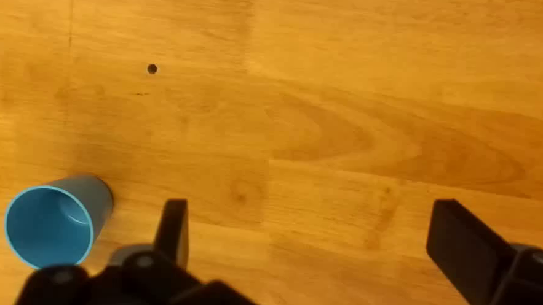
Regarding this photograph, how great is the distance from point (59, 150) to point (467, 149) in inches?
15.08

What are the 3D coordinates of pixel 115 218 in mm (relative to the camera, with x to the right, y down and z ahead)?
(-157, 67, 441)

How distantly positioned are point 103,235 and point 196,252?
0.097 m

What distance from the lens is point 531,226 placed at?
442 millimetres

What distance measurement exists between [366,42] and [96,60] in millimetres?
245

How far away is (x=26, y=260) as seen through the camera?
1.184ft

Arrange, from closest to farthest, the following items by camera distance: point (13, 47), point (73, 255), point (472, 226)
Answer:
point (472, 226), point (73, 255), point (13, 47)

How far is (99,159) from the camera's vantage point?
0.428 meters

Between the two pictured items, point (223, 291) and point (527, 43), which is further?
point (527, 43)

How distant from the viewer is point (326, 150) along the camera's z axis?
0.427 metres

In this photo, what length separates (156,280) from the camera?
10.3 centimetres

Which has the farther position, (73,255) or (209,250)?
(209,250)

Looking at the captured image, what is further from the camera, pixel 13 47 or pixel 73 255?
pixel 13 47

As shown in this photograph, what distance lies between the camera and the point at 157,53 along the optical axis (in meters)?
0.409

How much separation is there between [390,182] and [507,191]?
0.106 metres

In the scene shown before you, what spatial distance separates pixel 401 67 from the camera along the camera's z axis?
412mm

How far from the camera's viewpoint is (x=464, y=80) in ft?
1.361

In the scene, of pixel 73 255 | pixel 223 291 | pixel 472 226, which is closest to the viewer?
pixel 223 291

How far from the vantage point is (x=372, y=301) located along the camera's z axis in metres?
0.459

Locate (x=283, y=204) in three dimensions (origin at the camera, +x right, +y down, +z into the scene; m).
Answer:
(0.011, 0.051, 0.438)

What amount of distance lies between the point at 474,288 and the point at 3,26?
0.435m

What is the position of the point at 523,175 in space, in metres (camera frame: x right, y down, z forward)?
(0.227, 0.021, 0.432)

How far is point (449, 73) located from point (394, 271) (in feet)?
0.634
